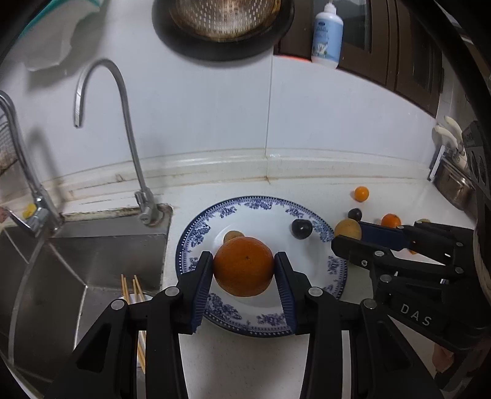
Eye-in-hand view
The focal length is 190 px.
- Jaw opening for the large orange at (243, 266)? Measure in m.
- 0.037m.
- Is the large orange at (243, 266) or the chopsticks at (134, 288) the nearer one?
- The large orange.
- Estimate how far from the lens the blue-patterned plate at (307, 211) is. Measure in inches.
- 11.4in.
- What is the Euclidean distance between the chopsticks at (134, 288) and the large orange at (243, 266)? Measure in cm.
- 18.9cm.
